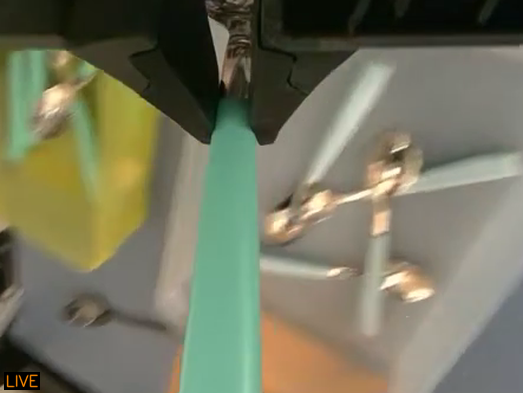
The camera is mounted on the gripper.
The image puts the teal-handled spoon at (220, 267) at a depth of 2.9 inches.
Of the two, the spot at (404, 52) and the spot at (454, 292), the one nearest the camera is the spot at (404, 52).
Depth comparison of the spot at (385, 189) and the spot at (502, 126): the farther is the spot at (385, 189).
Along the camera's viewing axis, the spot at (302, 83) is 2.7 inches out.
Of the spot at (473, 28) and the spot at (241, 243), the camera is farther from the spot at (241, 243).
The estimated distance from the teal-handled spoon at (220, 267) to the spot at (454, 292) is 9.4 inches.
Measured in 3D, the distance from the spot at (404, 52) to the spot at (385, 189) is 3.3 inches.
